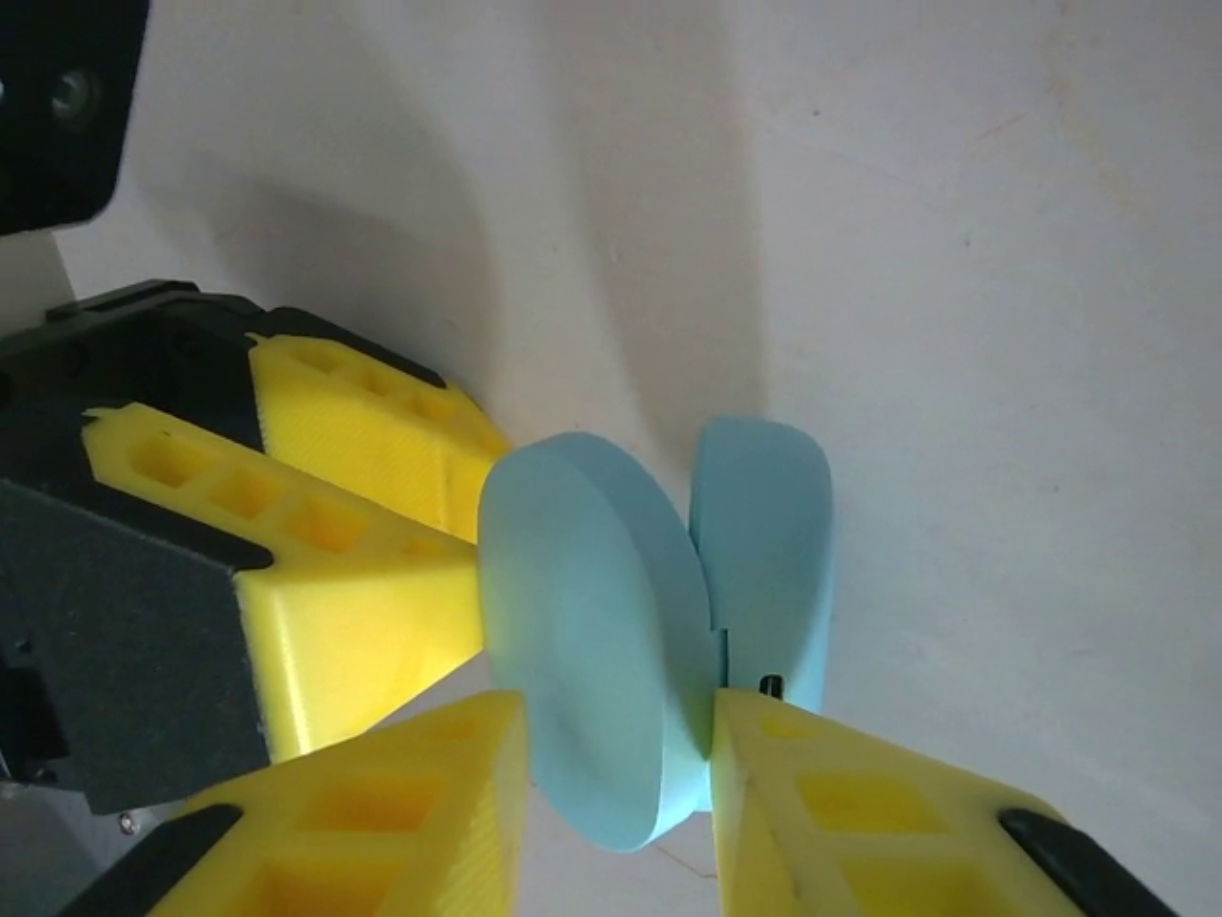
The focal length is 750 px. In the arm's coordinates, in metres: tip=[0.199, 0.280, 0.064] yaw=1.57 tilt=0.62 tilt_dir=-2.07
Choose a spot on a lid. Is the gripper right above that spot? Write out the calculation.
Lid: at (592, 633)
Where the gripper would land: (618, 727)
Gap right in the picture ≈ -0.003 m
Gap up in the picture ≈ 0.013 m
Picture right, in the arm's axes = (cos(yaw), sin(yaw)) = (cos(1.57), sin(1.57)) = (0.001, 1.000)
Picture up, in the arm's axes = (-sin(yaw), cos(yaw)) = (-1.000, 0.001)
Move = gap right × picture right + gap up × picture up = -0.003 × (0.001, 1.000) + 0.013 × (-1.000, 0.001) = (-0.013, -0.003) m
Goal = tip + move = (0.199, 0.280) + (-0.013, -0.003) = (0.186, 0.277) m
Length of the move = √((-0.013)² + (-0.003)²) = 0.013 m
Lined up (within 0.02 m)? 0.013 < 0.02, so yes
